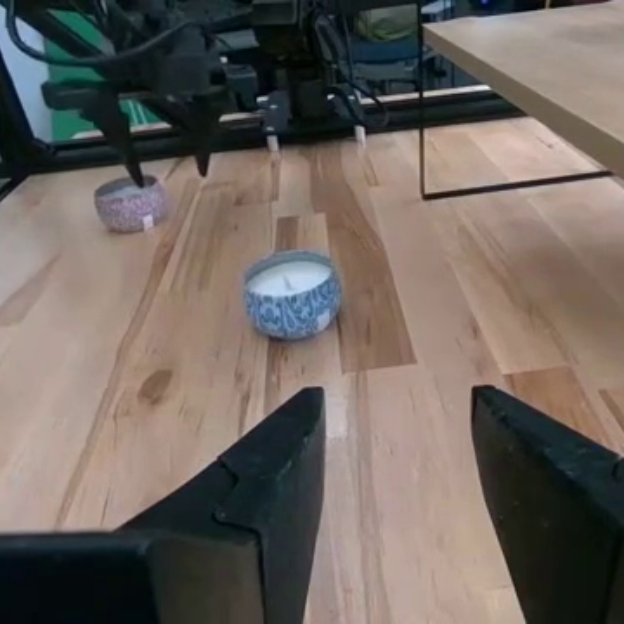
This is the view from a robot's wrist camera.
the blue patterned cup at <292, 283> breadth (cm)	5.9
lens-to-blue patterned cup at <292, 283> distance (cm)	35.6
